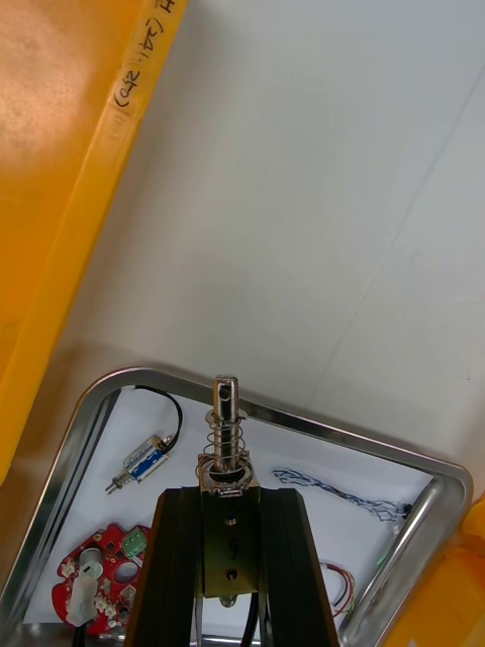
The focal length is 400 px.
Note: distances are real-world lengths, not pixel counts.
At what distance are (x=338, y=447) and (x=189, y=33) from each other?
31.6 cm

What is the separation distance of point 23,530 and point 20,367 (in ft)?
0.549

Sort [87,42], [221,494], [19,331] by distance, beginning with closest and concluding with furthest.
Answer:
[221,494] → [19,331] → [87,42]

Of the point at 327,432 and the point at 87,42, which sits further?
the point at 327,432

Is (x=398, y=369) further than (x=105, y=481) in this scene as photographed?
Yes

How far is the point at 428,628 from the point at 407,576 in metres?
0.073

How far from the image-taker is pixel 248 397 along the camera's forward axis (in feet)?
0.985

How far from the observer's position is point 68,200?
0.174 m

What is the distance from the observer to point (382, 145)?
27.6 centimetres

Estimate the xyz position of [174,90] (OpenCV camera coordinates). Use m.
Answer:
(-0.035, -0.133, 0.235)

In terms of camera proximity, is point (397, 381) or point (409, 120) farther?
point (397, 381)

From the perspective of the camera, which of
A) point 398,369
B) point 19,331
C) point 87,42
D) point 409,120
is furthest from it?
point 398,369

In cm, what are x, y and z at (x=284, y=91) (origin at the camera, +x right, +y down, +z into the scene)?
(3.3, -14.1, 25.0)

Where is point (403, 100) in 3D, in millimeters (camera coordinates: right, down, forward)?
(118, -147, 271)

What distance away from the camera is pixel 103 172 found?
0.174 meters

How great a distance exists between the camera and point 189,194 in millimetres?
252

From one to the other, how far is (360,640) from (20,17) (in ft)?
1.849

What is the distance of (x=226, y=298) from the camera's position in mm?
276

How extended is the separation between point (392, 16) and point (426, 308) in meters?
0.208

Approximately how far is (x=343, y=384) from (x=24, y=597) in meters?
0.282

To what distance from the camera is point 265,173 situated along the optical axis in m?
0.261

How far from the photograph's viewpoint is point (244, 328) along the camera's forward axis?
0.285m

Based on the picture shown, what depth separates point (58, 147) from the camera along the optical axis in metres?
0.225
